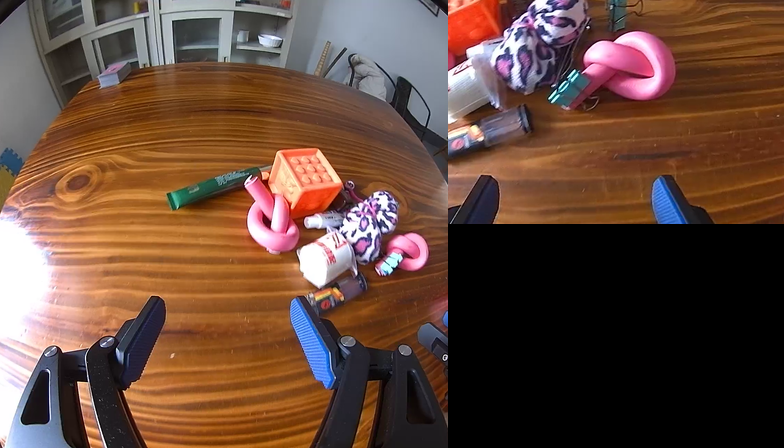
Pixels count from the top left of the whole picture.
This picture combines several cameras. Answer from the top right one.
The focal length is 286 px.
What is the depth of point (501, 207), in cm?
18.6
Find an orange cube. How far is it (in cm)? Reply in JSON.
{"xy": [464, 10], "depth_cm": 21.2}
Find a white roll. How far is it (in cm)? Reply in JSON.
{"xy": [462, 90], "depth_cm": 19.5}
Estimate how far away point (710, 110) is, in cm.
19.0
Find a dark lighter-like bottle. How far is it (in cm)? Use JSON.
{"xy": [484, 135], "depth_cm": 20.2}
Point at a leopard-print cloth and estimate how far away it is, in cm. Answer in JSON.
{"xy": [542, 35], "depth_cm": 19.4}
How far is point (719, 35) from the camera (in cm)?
21.6
